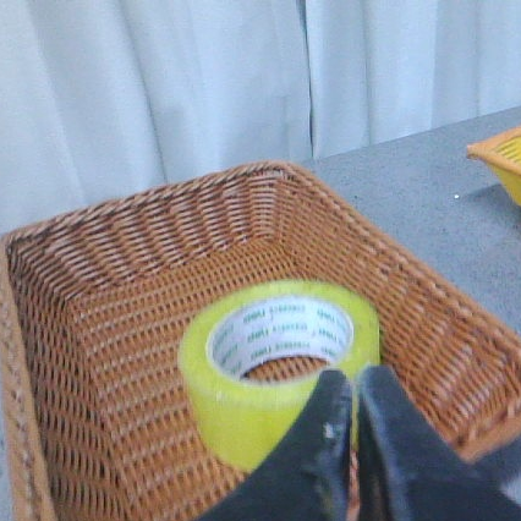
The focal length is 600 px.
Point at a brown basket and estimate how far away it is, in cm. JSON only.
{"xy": [98, 288], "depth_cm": 45.8}
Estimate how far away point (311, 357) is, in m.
0.382
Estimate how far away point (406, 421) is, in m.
0.089
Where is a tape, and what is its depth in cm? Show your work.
Pixel: (269, 321)
Edges: (195, 416), (347, 288)
Size in the image = sqrt((347 - 195)**2 + (416 - 288)**2) = 199 px
Actual size ~ 11.1 cm
Distance from the camera = focal length * actual size / size in the image = 600 * 11.1 / 199 = 33.5 cm
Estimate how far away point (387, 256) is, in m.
0.391
